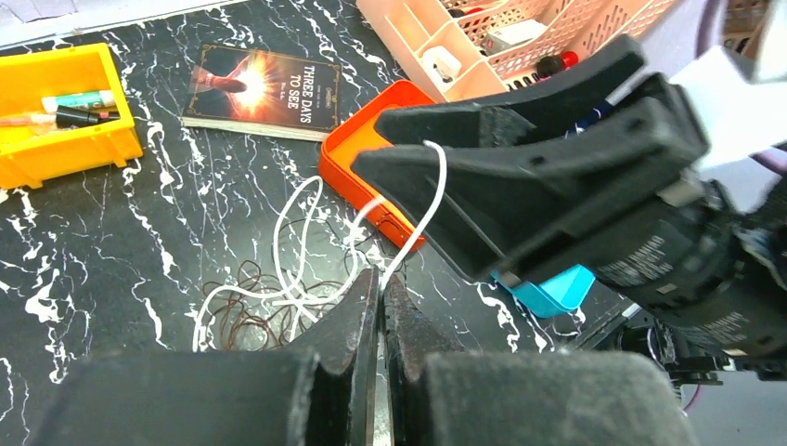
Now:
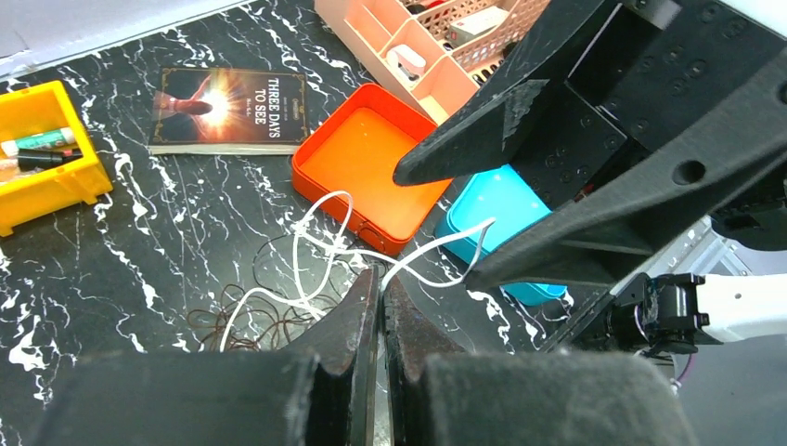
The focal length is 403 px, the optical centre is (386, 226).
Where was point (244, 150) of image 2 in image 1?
[274, 132]
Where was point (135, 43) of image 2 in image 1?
[179, 17]
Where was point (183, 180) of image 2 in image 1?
[211, 154]
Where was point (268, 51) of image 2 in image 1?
[307, 39]
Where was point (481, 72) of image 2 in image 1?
[513, 82]
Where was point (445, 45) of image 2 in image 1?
[481, 52]
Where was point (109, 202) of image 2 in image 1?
[137, 167]
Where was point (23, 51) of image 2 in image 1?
[72, 14]
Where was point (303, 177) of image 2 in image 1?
[330, 164]
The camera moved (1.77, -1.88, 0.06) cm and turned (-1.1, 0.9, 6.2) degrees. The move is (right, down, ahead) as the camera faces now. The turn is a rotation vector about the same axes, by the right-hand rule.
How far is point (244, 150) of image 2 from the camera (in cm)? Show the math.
In image 1: (274, 132)
Lens distortion: small
Without the rotation = (274, 132) rotated by (1.1, -0.9, -6.2) degrees = (257, 136)
Shift in y = 136 − 150 = -14 px
Pixels from centre = 136 − 226 = -90 px
Depth = (focal length × move down − pixels from centre × move ahead) / shift = (403 × (-1.88) − (-90) × 0.06) / (-14) = (-757.64 − (-5.4)) / (-14) = -752.24 / (-14) = 53.7 cm
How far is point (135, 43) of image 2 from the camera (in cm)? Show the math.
In image 1: (179, 17)
Lens distortion: small
Without the rotation = (179, 17) rotated by (1.1, -0.9, -6.2) degrees = (147, 30)
Shift in y = 30 − 43 = -13 px
Pixels from centre = 30 − 226 = -196 px
Depth = (focal length × move down − pixels from centre × move ahead) / shift = (403 × (-1.88) − (-196) × 0.06) / (-13) = (-757.64 − (-11.76)) / (-13) = -745.88 / (-13) = 57.4 cm
